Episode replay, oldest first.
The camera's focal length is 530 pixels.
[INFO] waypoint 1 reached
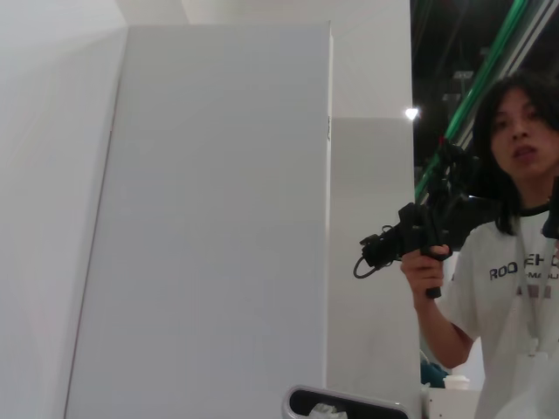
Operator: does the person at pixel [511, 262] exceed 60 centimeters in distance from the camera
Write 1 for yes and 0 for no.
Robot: 1
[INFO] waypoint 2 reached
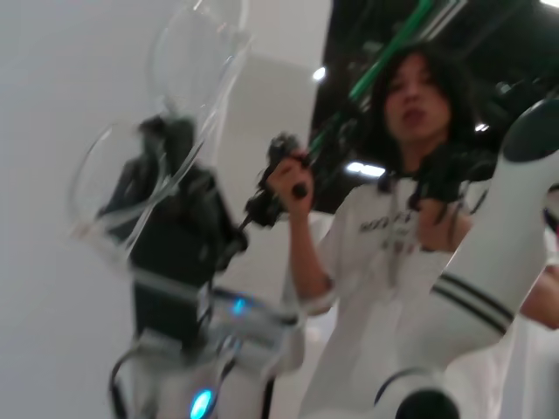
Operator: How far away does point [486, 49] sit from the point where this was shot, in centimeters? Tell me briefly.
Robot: Around 434.2 centimeters.
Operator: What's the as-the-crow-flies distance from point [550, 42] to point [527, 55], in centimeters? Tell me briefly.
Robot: Just about 22.0 centimeters.
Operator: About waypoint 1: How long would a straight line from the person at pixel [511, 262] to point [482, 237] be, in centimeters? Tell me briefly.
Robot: Just about 9.4 centimeters.
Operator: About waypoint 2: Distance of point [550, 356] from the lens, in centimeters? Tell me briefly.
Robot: Close to 319.5 centimeters.
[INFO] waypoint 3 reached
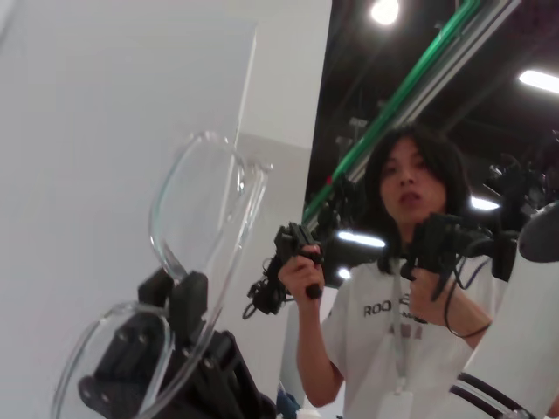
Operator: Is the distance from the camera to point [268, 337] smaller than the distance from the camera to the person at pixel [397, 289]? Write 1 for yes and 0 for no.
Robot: 0
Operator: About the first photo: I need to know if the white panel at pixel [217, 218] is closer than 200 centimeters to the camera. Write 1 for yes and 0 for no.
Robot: 1
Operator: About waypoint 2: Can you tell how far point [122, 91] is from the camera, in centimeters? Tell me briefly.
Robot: Depth: 79.9 centimeters.
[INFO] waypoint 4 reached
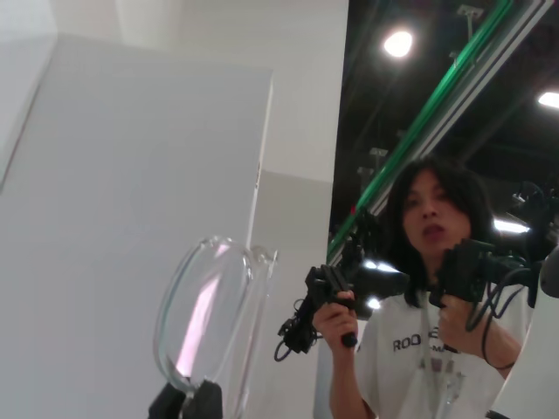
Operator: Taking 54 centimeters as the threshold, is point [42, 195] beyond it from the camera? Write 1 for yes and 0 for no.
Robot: 1
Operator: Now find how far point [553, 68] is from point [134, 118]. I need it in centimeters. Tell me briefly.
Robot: 354.8 centimeters or so.
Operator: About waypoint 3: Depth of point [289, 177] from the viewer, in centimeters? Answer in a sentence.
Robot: It's 202.0 centimeters away.
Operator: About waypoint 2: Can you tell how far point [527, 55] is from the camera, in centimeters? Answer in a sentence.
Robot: Its depth is about 427.3 centimeters.
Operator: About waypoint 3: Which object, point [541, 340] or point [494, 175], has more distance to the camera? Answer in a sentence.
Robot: Point [494, 175] lies farther out.
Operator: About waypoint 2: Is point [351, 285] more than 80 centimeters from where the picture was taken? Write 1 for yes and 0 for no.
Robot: 1
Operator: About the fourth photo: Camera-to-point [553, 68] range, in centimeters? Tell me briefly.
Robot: 362.8 centimeters or so.
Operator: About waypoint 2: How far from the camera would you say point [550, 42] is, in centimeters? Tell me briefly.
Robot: Depth: 407.2 centimeters.
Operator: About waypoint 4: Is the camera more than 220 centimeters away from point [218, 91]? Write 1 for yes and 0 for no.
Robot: 0
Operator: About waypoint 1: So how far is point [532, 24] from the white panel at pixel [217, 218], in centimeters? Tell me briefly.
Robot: Approximately 294.5 centimeters.
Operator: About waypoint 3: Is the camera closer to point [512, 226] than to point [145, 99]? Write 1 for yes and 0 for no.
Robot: 0
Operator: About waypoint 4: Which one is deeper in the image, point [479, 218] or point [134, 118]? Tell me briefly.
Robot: Point [479, 218], by depth.
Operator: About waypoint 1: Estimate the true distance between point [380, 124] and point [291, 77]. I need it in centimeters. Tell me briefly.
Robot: 117.7 centimeters or so.
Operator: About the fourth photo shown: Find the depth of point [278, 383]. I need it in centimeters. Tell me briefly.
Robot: About 173.9 centimeters.
